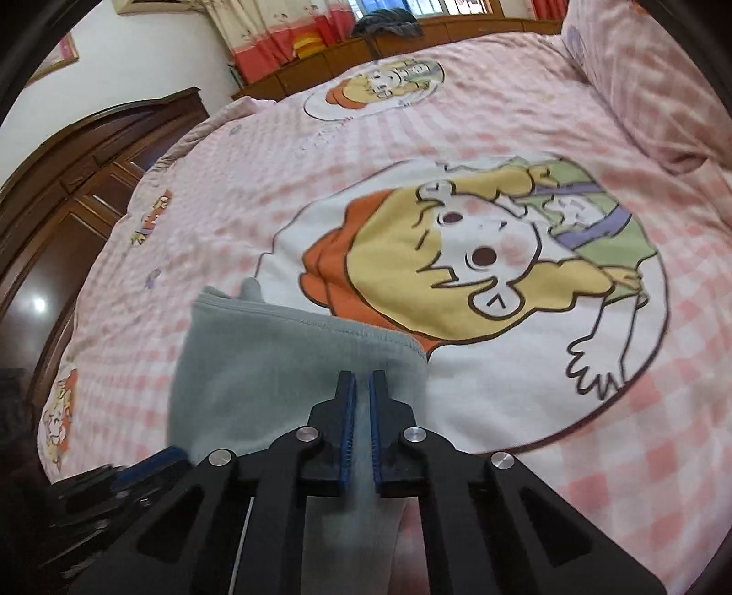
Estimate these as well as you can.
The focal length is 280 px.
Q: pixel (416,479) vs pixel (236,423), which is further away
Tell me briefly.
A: Pixel (236,423) lies farther out.
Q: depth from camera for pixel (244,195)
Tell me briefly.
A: About 39.7 cm from the camera.
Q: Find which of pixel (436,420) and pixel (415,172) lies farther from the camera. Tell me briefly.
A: That's pixel (415,172).
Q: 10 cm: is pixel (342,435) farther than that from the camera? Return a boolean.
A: False
